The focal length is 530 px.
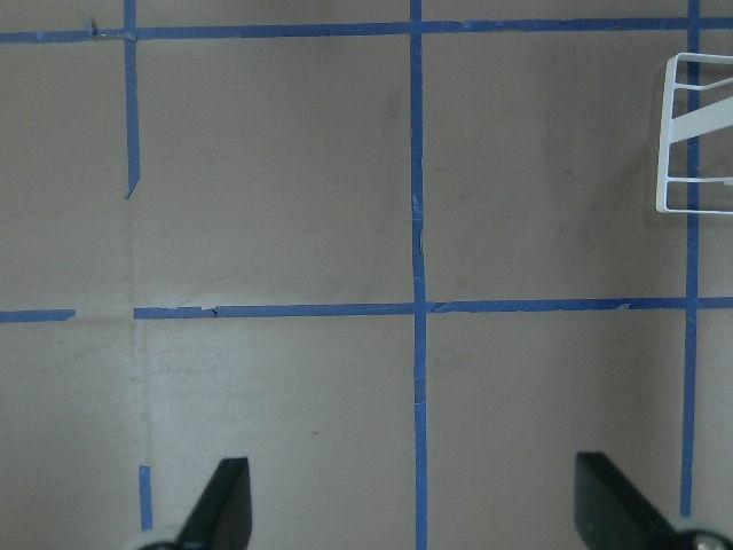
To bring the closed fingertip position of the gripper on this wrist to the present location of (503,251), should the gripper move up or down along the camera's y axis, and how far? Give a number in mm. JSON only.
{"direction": "up", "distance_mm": 80}

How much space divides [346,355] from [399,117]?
212 mm

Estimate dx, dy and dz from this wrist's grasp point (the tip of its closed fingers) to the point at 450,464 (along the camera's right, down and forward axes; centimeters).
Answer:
(6.2, 11.1, 31.9)

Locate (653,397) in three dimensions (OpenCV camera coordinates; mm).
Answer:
(255, 107, 474)

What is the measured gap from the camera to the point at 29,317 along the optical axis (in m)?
0.469

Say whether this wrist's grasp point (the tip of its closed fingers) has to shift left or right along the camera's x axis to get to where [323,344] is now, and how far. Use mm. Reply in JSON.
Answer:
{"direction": "left", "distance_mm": 52}

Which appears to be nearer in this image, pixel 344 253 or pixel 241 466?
pixel 241 466

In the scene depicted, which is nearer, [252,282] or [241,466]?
[241,466]

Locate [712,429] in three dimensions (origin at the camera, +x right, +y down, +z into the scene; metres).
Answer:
(0.311, 0.137, 0.476)

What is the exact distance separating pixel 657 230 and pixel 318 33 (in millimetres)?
338

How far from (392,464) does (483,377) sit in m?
0.114

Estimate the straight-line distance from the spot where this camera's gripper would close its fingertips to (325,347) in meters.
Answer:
0.315

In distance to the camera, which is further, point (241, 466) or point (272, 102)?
point (272, 102)

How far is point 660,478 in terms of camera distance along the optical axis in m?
0.480

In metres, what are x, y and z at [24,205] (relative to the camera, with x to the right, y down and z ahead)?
(-0.299, -0.062, 0.462)

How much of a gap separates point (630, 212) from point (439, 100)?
0.193 meters

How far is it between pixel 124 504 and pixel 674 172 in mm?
571

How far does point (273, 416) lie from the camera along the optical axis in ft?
1.561

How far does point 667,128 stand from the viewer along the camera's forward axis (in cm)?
44.8

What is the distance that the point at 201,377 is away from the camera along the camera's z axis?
18.63 inches

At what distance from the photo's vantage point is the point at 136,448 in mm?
478

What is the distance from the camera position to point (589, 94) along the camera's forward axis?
45.5 cm

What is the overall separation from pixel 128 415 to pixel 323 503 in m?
0.192

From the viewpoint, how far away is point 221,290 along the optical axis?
0.467 m

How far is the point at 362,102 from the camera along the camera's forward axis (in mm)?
455
